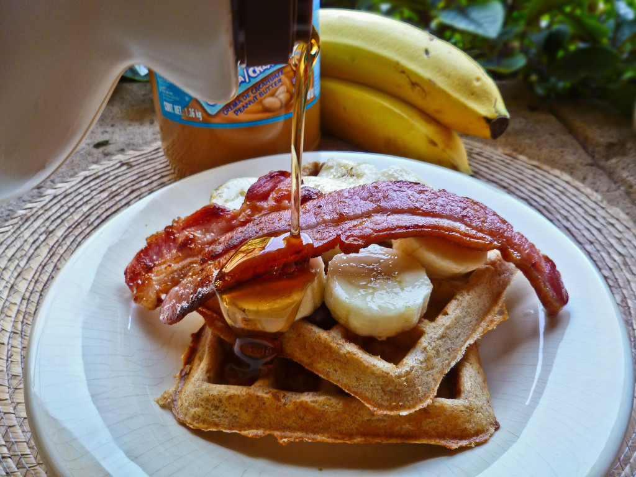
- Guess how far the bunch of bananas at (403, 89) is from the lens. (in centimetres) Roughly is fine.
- roughly 39 cm
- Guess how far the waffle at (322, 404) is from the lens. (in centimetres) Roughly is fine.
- roughly 24 cm
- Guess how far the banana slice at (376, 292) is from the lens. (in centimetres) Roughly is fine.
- roughly 25 cm
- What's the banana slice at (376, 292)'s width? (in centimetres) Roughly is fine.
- roughly 3 cm
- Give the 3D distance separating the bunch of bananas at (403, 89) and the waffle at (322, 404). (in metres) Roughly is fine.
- roughly 0.20 m
